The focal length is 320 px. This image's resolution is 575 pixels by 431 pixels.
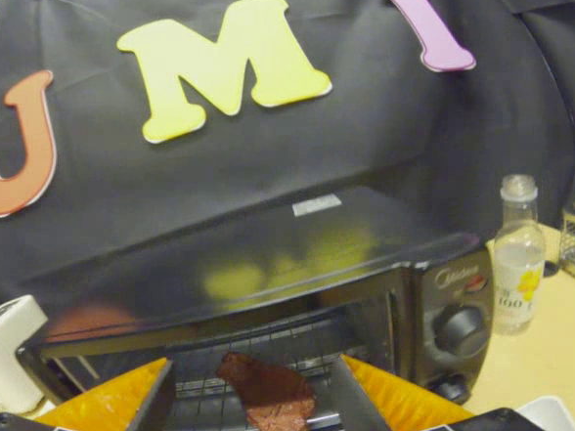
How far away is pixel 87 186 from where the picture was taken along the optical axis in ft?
1.614

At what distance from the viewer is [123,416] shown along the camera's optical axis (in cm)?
7.5

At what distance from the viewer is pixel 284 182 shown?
21.01 inches

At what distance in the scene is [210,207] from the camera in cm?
52.5

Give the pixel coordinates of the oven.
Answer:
[303,276]

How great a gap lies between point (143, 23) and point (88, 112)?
0.781 feet

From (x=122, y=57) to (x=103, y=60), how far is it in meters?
0.043

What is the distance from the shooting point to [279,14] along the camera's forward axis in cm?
49.7

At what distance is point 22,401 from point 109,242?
372 mm

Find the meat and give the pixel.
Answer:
(272, 395)

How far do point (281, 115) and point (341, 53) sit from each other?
0.195 metres

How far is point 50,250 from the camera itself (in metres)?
0.489

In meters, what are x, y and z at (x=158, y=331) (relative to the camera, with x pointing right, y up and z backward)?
(-0.072, -0.074, -0.155)

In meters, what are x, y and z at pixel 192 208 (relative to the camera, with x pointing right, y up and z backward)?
(-0.164, 0.015, -0.522)

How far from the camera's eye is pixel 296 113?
20.64 inches

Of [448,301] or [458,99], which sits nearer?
[448,301]

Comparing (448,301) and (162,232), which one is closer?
(448,301)

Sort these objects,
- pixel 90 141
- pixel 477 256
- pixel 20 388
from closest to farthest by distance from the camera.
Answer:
pixel 477 256 → pixel 20 388 → pixel 90 141

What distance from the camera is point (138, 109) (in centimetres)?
49.4
